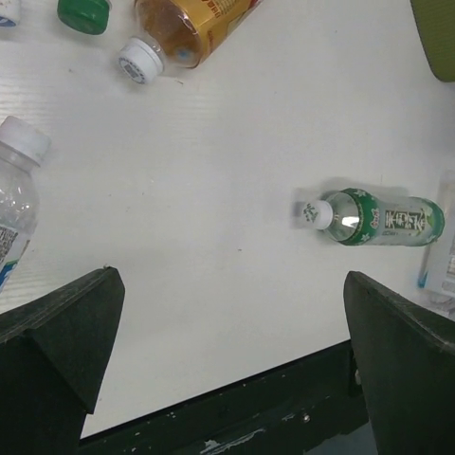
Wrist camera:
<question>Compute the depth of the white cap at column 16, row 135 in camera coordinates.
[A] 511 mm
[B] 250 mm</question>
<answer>B</answer>
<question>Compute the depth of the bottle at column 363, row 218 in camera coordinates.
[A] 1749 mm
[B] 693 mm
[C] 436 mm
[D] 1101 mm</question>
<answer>C</answer>
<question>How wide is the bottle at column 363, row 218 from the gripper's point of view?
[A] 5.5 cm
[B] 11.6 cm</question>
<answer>A</answer>
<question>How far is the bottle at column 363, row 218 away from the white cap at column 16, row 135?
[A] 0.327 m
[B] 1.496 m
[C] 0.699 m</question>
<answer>A</answer>
